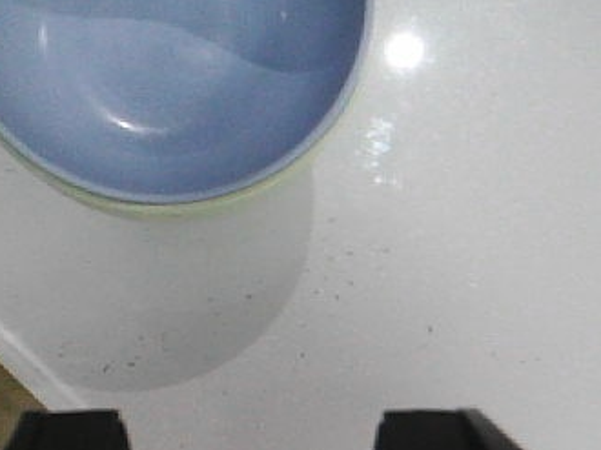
What is the direct line distance between the spot at (190, 50) and the spot at (397, 276), in inches? Answer: That's roughly 4.5 in.
what is distance of the spot at (168, 146) to the camera
Answer in inches. Answer: The camera is 12.7 in from the spot at (168, 146).
How far back from the lens is the spot at (430, 399), in inches? Answer: 12.5 in.
Could you work out the distance between the spot at (19, 33) and the spot at (259, 223), in inches? Answer: approx 4.3 in
Tell me how far into the scene the spot at (259, 223) sits, measured from the camera. Answer in inches. Answer: I'd estimate 13.2 in.
What's the depth to the spot at (190, 50), in inches? Answer: Somewhere near 13.3 in.
Estimate depth: the spot at (303, 26). Answer in inches. Answer: Roughly 12.6 in from the viewpoint.
